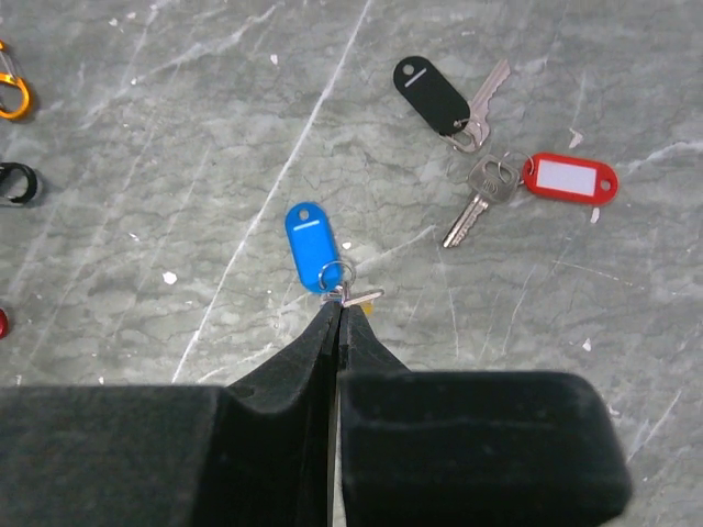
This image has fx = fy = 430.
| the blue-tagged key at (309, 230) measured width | 2 cm |
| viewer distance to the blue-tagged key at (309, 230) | 23 cm |
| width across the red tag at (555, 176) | 2 cm |
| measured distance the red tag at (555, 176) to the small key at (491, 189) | 3 cm |
